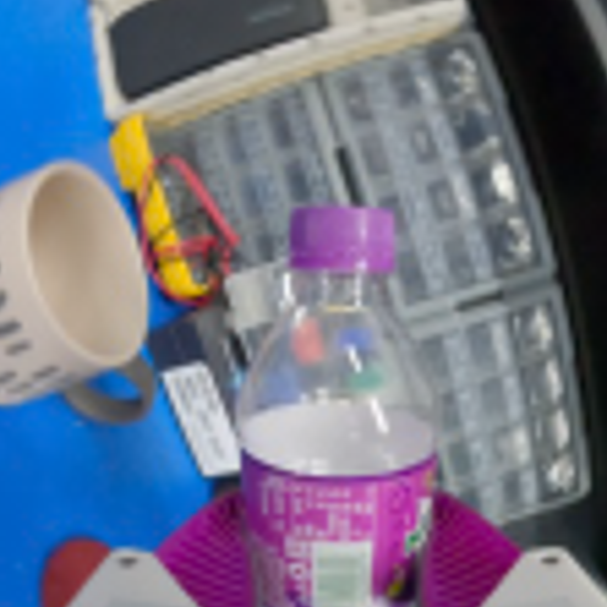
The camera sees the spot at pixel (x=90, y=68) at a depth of 38.3 cm.
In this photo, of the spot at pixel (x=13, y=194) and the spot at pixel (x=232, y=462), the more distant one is the spot at pixel (x=232, y=462).
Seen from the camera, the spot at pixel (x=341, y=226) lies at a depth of 11.4 cm.
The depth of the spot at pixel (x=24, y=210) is 15.5 cm.
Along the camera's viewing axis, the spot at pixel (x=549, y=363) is 46.7 cm out.
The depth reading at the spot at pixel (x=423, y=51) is 43.9 cm.
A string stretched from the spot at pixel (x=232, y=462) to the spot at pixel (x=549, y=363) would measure 34.2 cm.
